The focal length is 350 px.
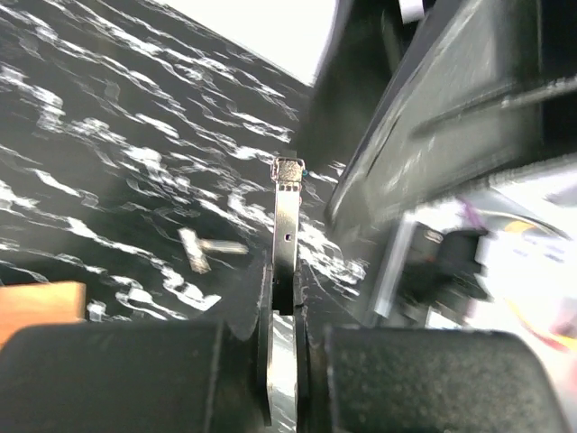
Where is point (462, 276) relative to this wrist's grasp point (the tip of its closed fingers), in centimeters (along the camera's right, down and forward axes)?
(20.2, 4.6, 25.6)

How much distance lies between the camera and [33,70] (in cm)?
47.1

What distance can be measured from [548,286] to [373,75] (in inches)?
12.23

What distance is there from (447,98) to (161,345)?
9.9 centimetres

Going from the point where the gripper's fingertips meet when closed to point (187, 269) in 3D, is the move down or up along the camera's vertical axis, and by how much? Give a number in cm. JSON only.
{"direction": "down", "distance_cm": 4.4}

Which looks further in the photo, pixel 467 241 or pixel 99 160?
pixel 99 160

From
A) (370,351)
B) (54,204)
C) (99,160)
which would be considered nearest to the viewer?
(370,351)

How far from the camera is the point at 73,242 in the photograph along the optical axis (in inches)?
16.45

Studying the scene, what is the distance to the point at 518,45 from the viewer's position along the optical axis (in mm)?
100

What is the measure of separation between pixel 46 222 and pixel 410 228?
1.664ft

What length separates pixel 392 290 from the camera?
520mm

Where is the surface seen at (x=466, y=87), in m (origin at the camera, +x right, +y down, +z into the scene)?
(0.051, -0.038, 0.101)

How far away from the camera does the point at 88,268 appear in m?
0.414

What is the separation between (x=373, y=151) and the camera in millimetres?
101

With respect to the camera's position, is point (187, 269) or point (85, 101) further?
point (85, 101)

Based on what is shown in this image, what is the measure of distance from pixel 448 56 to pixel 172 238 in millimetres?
415

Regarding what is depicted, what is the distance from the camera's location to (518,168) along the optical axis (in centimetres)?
11.1

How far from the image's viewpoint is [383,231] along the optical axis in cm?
55.5

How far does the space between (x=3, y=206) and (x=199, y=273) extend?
9.47 inches

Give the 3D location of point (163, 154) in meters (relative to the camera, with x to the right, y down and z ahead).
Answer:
(-0.175, -0.090, 0.486)

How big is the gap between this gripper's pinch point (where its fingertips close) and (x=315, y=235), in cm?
36.9

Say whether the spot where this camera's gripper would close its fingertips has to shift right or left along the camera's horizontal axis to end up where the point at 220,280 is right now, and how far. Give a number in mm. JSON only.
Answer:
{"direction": "left", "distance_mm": 88}

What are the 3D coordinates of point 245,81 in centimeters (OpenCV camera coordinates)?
(-7.2, -22.4, 56.8)

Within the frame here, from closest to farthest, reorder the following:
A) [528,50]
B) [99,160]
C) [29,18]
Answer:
[528,50] < [99,160] < [29,18]

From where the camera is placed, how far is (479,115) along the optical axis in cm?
10.4

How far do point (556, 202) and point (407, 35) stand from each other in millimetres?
715
